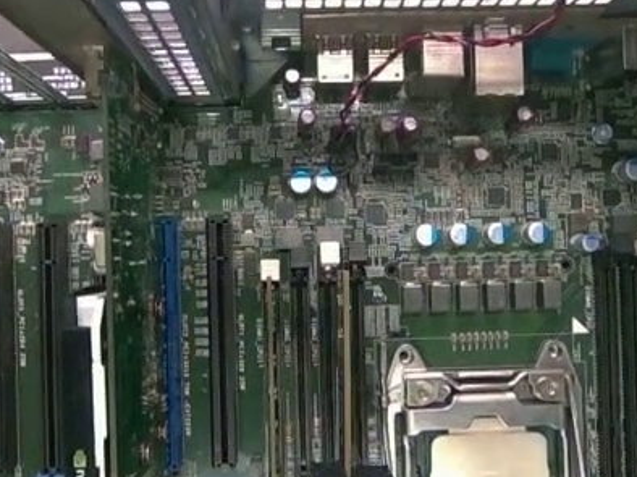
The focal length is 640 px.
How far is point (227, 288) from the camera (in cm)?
23.5
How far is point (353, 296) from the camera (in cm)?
23.6
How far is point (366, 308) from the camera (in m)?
0.239
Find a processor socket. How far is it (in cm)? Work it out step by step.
Pixel: (492, 471)
Endpoints: (388, 453), (581, 449)
Apparent size = sqrt((581 - 388)^2 + (453 - 449)^2) = 193 px
Actual size: about 7.2 cm
Depth = focal length * actual size / apparent size = 640 * 7.2 / 193 = 23.9 cm
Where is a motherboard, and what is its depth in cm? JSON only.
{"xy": [472, 173], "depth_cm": 24.1}
